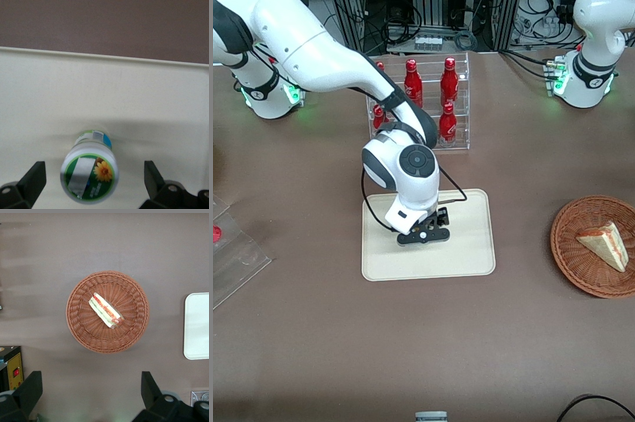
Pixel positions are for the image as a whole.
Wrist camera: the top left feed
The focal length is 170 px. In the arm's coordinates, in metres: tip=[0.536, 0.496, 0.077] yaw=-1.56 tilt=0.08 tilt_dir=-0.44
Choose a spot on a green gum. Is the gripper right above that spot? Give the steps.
Green gum: at (90, 178)
Where the gripper would land: (95, 162)
Offset right in the picture ≈ -0.005 m
Offset up in the picture ≈ -0.012 m
Picture right, in the arm's axes = (cos(yaw), sin(yaw)) = (cos(-1.56), sin(-1.56)) = (0.011, -1.000)
Picture up, in the arm's axes = (-sin(yaw), cos(yaw)) = (1.000, 0.011)
Move = offset right × picture right + offset up × picture up = -0.005 × (0.011, -1.000) + (-0.012) × (1.000, 0.011) = (-0.012, 0.005) m
New position = tip + move = (0.536, 0.496) + (-0.012, 0.005) = (0.524, 0.501) m
Length of the move = √((-0.012)² + 0.005²) = 0.013 m
Lined up (within 0.02 m)? 0.013 < 0.02, so yes
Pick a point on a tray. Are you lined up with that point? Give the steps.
Tray: at (17, 87)
Where the gripper would land: (95, 162)
Offset right in the picture ≈ -0.106 m
Offset up in the picture ≈ 0.074 m
Picture right, in the arm's axes = (cos(yaw), sin(yaw)) = (cos(-1.56), sin(-1.56)) = (0.011, -1.000)
Picture up, in the arm's axes = (-sin(yaw), cos(yaw)) = (1.000, 0.011)
Move = offset right × picture right + offset up × picture up = -0.106 × (0.011, -1.000) + 0.074 × (1.000, 0.011) = (0.073, 0.107) m
New position = tip + move = (0.536, 0.496) + (0.073, 0.107) = (0.609, 0.603) m
Length of the move = √(0.073² + 0.107²) = 0.130 m
Lined up (within 0.02 m)? 0.130 ≥ 0.02, so no
